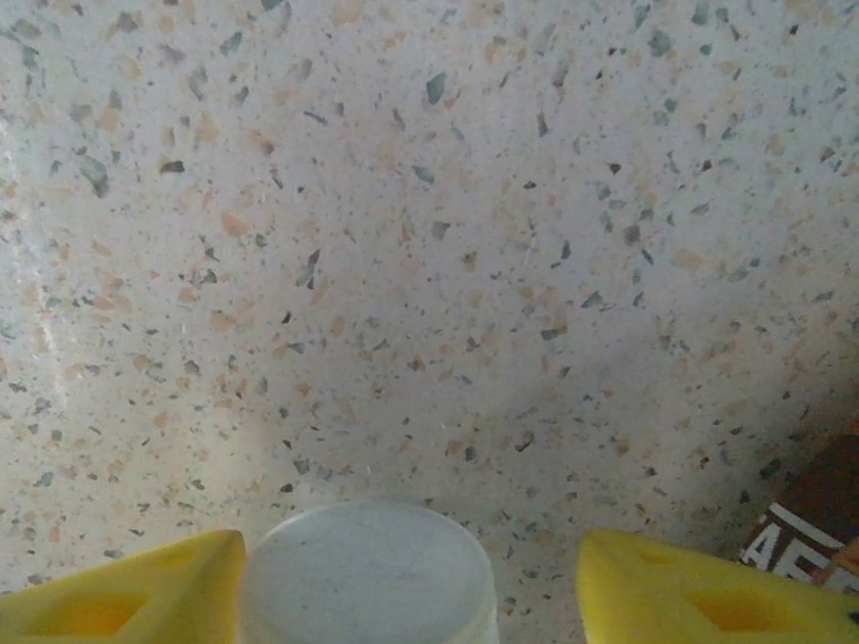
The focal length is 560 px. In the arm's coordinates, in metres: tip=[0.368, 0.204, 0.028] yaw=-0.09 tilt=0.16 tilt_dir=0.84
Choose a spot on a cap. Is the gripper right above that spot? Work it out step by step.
Cap: at (367, 580)
Going straight down, the gripper lands at: (406, 528)
Gap right in the image: about -0.008 m
Gap up in the image: about -0.005 m
Image right, in the arm's axes = (cos(yaw), sin(yaw)) = (cos(-0.09), sin(-0.09)) = (0.996, -0.090)
Image up, in the arm's axes = (-sin(yaw), cos(yaw)) = (0.090, 0.996)
Move = gap right * image right + gap up * image up = -0.008 * (0.996, -0.090) + (-0.005) * (0.090, 0.996) = (-0.008, -0.004) m
Goal = tip + move = (0.368, 0.204) + (-0.008, -0.004) = (0.360, 0.200) m
Length of the move = sqrt((-0.008)^2 + (-0.004)^2) = 0.009 m
Lined up (within 0.02 m)? 0.009 < 0.02, so yes
